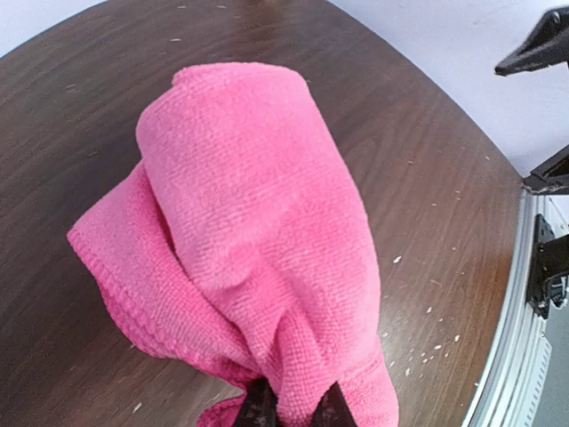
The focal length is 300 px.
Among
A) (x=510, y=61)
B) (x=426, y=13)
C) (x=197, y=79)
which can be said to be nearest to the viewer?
(x=197, y=79)

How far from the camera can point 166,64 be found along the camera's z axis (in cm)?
28.4

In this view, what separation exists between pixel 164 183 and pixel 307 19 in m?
0.470

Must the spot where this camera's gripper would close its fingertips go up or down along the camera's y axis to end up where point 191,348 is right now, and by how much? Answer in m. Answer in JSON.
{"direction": "up", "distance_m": 0.020}

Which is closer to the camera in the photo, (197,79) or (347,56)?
(197,79)

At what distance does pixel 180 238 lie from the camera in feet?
0.226

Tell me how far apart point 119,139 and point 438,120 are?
1.425ft

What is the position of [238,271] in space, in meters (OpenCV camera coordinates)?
(-0.013, 0.012, 0.069)

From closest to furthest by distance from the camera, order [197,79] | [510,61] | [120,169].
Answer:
[197,79] < [510,61] < [120,169]

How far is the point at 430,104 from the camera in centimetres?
42.4

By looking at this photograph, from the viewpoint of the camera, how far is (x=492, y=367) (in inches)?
11.05

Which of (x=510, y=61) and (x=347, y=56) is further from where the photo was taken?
(x=347, y=56)

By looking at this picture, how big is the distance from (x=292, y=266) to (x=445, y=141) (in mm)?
421

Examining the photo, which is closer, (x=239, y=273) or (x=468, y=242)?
(x=239, y=273)

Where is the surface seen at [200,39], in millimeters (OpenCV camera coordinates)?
(-114, -229, 315)

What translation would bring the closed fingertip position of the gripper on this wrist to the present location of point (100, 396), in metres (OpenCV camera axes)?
(-0.140, 0.072, 0.068)

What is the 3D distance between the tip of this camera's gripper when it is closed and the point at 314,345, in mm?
35

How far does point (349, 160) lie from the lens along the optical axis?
0.314m

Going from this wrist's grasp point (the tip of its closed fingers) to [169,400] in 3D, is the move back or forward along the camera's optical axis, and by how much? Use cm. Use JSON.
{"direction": "forward", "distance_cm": 8.5}

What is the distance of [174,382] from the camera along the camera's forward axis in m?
0.185

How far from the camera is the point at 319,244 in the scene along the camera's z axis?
7.3cm

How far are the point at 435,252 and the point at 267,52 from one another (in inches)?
12.56

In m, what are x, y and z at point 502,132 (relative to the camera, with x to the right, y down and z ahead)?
(0.404, -0.174, 0.459)

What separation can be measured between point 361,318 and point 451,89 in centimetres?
55.9

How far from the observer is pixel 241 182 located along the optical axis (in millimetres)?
67

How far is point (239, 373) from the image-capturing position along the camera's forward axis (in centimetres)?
7.5

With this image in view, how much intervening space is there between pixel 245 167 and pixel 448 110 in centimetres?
49.7
